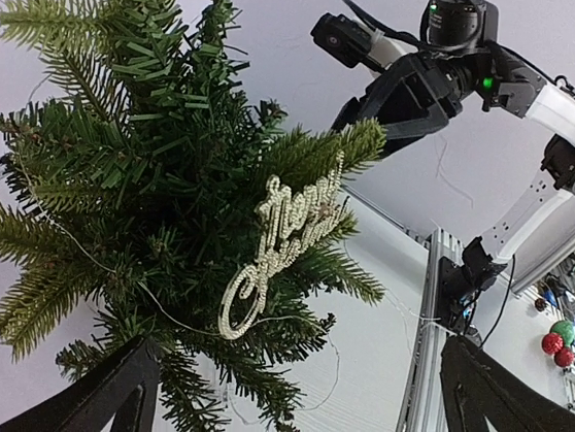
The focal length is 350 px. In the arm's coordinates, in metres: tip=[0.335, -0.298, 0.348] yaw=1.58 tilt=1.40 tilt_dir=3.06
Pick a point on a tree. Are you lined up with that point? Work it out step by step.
Tree: at (138, 173)
Going straight down, the gripper lands: below the image
Error right in the image: about -0.068 m
Error up in the image: about 0.061 m
Image right, in the arm's axes = (cos(yaw), sin(yaw)) = (cos(1.58), sin(1.58)) = (-0.009, 1.000)
Image up, in the arm's axes = (-sin(yaw), cos(yaw)) = (-1.000, -0.009)
Move = error right * image right + error up * image up = -0.068 * (-0.009, 1.000) + 0.061 * (-1.000, -0.009) = (-0.060, -0.069) m
New position = tip + move = (0.335, -0.298) + (-0.060, -0.069) = (0.275, -0.367) m
Distance to move = sqrt((-0.060)^2 + (-0.069)^2) = 0.091 m
Lined up (within 0.02 m)? 0.091 >= 0.02, so no
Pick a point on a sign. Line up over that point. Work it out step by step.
Sign: at (281, 246)
Going straight down, the gripper lands: below the image
Error right in the image: about -0.002 m
Error up in the image: about 0.058 m
Image right, in the arm's axes = (cos(yaw), sin(yaw)) = (cos(1.58), sin(1.58)) = (-0.009, 1.000)
Image up, in the arm's axes = (-sin(yaw), cos(yaw)) = (-1.000, -0.009)
Move = error right * image right + error up * image up = -0.002 * (-0.009, 1.000) + 0.058 * (-1.000, -0.009) = (-0.058, -0.003) m
New position = tip + move = (0.335, -0.298) + (-0.058, -0.003) = (0.277, -0.301) m
Distance to move = sqrt((-0.058)^2 + (-0.003)^2) = 0.058 m
Already lined up (within 0.02 m)? 0.058 >= 0.02, so no
